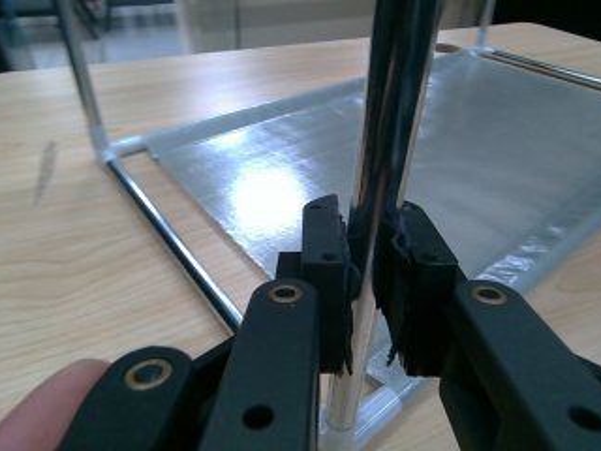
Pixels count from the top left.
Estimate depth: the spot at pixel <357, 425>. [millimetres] Roughly 144 mm
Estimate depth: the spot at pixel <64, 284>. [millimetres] Roughly 211 mm
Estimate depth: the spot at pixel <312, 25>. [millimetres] Roughly 1653 mm
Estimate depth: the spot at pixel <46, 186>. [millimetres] Roughly 280 mm
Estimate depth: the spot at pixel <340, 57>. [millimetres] Roughly 515 mm
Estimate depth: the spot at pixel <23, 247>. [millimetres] Roughly 232 mm
